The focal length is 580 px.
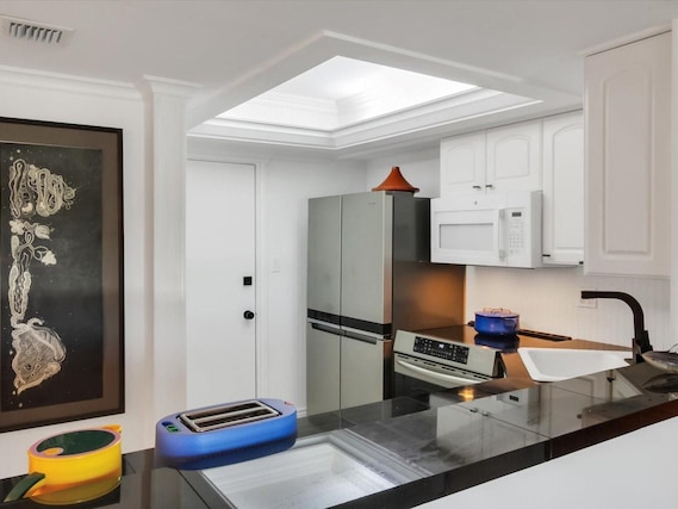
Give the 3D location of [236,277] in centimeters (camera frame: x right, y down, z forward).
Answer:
(-74, 16, 417)

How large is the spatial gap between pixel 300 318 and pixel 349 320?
2.53 ft

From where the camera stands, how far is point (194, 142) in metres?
3.69

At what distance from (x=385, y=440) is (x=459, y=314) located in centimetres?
266

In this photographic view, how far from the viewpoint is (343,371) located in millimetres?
3826

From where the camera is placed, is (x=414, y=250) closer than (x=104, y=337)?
No

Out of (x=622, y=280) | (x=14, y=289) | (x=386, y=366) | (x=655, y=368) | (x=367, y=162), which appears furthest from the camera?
(x=367, y=162)

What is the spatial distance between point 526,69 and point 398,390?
198 cm

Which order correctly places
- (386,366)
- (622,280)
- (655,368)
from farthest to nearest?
(386,366) > (622,280) > (655,368)

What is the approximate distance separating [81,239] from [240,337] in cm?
204

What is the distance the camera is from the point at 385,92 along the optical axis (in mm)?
3625

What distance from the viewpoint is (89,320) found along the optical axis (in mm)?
2318

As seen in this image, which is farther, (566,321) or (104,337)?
(566,321)

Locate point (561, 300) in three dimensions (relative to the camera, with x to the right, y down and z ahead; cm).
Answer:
(124, 26, 320)

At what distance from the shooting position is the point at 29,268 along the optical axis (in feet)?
7.21

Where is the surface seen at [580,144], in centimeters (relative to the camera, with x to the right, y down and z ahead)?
(116, -53, 276)

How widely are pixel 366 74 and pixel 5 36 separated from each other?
6.57ft

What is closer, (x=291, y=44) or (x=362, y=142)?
(x=291, y=44)

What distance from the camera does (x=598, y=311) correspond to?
3.02m

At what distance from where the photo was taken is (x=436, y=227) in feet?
11.4

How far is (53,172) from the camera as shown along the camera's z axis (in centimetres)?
225

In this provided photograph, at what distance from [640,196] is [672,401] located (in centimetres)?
68

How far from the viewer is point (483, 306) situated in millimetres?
3658
